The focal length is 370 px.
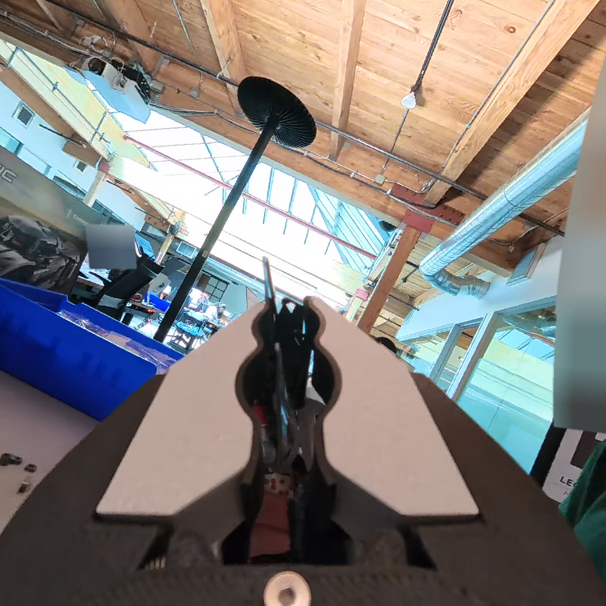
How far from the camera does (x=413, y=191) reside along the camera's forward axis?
4534 millimetres

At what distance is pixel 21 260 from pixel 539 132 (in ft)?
12.457

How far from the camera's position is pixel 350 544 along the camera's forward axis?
0.107m

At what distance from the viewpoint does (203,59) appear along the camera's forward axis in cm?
449.2

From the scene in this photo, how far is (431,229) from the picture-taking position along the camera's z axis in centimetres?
448.5

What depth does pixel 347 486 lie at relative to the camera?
0.213 feet

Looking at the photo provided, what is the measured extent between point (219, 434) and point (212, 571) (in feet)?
0.094

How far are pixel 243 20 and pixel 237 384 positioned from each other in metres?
4.488

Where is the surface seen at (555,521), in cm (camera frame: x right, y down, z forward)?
(4.2, 3.6, 6.0)

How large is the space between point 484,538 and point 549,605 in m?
0.011

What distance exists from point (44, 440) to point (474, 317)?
502.2 cm

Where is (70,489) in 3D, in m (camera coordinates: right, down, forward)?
(-0.042, 0.034, 0.062)

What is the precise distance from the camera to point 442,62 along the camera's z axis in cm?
312.0

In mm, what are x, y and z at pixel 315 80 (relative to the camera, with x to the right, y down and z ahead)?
(117, -2162, 3948)

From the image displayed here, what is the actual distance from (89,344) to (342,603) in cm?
51.6

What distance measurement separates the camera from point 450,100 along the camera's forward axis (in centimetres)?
340.1

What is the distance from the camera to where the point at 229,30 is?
3.752 metres

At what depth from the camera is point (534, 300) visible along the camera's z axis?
3.679 meters
